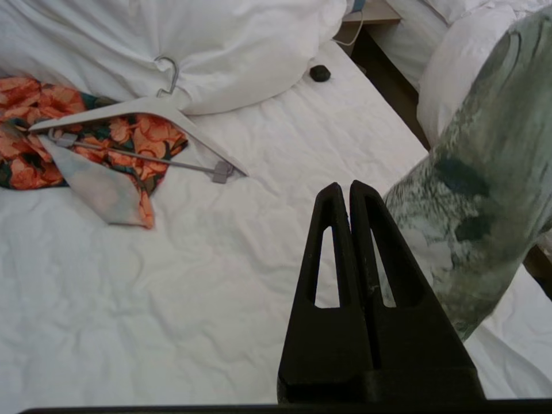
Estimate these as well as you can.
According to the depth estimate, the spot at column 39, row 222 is 71 centimeters from the camera.
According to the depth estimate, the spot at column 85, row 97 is 83 centimeters from the camera.
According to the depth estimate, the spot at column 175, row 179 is 81 centimeters from the camera.
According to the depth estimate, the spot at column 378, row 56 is 180 centimeters from the camera.
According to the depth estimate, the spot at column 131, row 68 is 82 centimeters from the camera.
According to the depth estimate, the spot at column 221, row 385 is 58 centimeters from the camera.
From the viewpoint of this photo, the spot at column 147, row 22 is 80 centimeters away.
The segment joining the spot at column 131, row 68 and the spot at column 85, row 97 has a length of 12 centimeters.
